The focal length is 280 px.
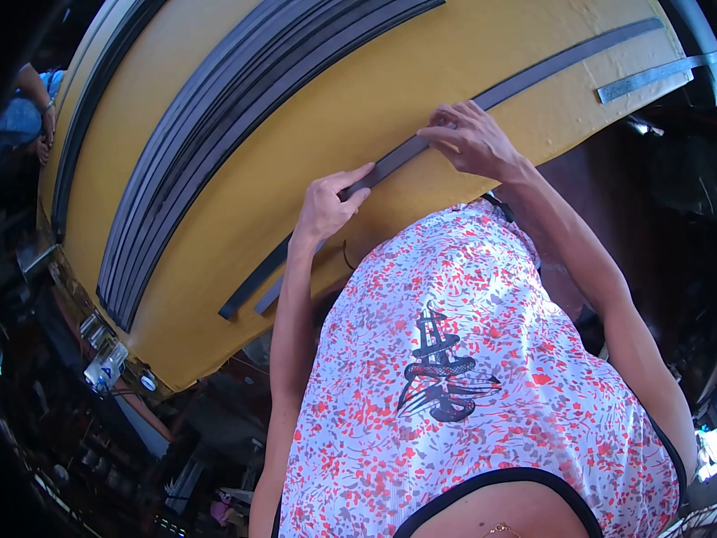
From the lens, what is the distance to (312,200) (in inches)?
14.82

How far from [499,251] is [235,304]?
1.786 ft

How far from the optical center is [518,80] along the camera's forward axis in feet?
0.99

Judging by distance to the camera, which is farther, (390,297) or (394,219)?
(394,219)

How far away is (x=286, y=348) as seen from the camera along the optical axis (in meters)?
0.37

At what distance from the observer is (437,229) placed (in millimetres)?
337

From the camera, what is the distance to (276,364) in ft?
1.23

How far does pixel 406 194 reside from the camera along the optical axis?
434 mm

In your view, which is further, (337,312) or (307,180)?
(307,180)

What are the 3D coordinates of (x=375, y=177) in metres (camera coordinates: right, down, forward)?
(0.025, -0.144, 0.418)

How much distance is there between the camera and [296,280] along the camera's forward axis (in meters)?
0.38

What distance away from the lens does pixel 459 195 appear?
0.42 meters

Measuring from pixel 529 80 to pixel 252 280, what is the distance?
0.64m

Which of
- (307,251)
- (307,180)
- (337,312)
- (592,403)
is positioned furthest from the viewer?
(307,180)

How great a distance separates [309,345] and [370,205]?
0.24 m

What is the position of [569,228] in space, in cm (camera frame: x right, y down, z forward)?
(27.1, -5.4, 27.8)

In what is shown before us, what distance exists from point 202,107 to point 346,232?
1.132 feet

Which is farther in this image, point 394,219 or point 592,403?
point 394,219

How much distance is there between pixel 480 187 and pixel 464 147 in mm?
116

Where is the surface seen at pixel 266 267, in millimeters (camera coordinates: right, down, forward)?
(-186, -3, 537)

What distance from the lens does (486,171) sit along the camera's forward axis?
0.33 m

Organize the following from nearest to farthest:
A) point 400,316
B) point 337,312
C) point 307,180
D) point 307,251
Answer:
point 400,316
point 337,312
point 307,251
point 307,180

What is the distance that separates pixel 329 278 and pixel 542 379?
40.4 cm
